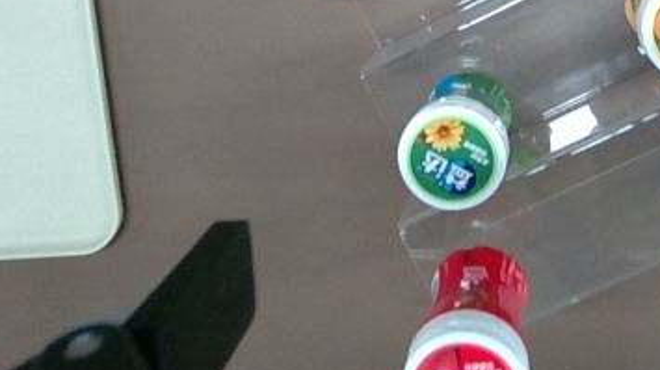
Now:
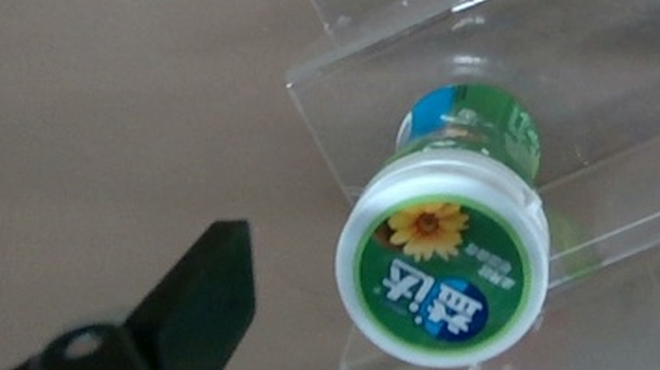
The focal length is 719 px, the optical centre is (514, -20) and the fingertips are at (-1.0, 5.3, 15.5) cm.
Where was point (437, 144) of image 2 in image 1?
[449, 94]
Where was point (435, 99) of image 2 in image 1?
[449, 80]
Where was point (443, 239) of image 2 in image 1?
[452, 139]
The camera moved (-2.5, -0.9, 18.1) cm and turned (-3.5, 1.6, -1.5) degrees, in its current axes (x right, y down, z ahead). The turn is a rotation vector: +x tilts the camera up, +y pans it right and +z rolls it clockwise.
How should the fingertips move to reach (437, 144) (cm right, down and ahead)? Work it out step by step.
Same point in image 1: (449, 94)
Lens distortion: small
Without the rotation = (449, 94) rotated by (3.5, -1.6, 1.5) degrees = (427, 48)
Disparity in y = 48 - 144 = -96 px
Pixels from centre = 48 - (-20) = 68 px
Depth = (focal length * move down - pixels from centre * move ahead) / disparity = (719 * (-0.9) - 68 * 18.1) / (-96) = (-647.1 - 1230.8) / (-96) = -1877.9 / (-96) = 19.6 cm
Right of the camera = (x - centre x) * depth / focal length = (437 - 514) * 19.6 / 719 = -2.1 cm
Down from the camera = (y - centre y) * depth / focal length = (144 - (-20)) * 19.6 / 719 = 4.5 cm
Offset = (right, down, depth) - fingertips = (-2.1, 4.5, 19.6) - (-1.0, 5.3, 15.5) = (-1.1, -0.8, 4.1) cm
Between the fingers? no
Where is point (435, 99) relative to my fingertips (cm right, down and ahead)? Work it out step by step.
Same point in image 1: (449, 80)
Lens distortion: small
Without the rotation = (449, 80) rotated by (3.5, -1.6, 1.5) degrees = (427, 34)
Disparity in y = 34 - 99 = -65 px
Pixels from centre = 34 - (-20) = 54 px
Depth = (focal length * move down - pixels from centre * move ahead) / disparity = (719 * (-0.9) - 54 * 18.1) / (-65) = (-647.1 - 977.4) / (-65) = -1624.5 / (-65) = 25.0 cm
Right of the camera = (x - centre x) * depth / focal length = (435 - 514) * 25.0 / 719 = -2.7 cm
Down from the camera = (y - centre y) * depth / focal length = (99 - (-20)) * 25.0 / 719 = 4.1 cm
Offset = (right, down, depth) - fingertips = (-2.7, 4.1, 25.0) - (-1.0, 5.3, 15.5) = (-1.7, -1.2, 9.5) cm
Between the fingers? no
